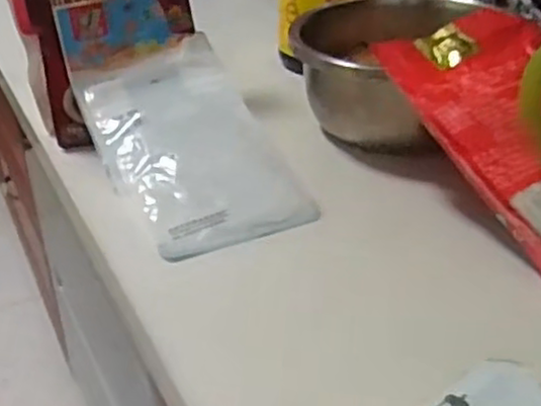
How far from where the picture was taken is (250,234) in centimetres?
52.4

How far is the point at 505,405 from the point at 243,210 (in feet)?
0.777

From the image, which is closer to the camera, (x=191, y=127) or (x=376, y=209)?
(x=376, y=209)

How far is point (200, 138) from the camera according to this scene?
1.988 ft

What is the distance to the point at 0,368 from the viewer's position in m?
1.648

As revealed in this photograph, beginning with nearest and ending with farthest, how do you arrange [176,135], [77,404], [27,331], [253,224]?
[253,224], [176,135], [77,404], [27,331]

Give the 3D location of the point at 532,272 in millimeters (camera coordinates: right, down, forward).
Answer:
(165, 45, 480)

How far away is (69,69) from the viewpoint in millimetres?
635

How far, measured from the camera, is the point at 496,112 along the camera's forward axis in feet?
1.684

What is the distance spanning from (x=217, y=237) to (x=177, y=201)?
53mm

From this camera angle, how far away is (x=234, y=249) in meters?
0.518

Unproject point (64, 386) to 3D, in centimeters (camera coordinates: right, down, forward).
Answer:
(-46.4, 41.4, 156.6)

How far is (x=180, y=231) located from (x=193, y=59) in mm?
208

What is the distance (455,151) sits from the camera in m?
0.502

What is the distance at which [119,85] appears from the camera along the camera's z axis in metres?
0.649

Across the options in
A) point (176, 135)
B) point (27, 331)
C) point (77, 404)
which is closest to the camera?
point (176, 135)

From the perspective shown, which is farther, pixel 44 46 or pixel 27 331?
pixel 27 331

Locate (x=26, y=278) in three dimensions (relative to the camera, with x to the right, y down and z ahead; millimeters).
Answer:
(-677, 211, 1922)

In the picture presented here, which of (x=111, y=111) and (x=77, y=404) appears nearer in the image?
(x=111, y=111)

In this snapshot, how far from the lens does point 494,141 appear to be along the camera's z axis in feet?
1.658

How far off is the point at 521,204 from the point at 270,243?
0.543ft

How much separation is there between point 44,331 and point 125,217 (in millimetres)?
1300

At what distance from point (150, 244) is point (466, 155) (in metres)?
0.228
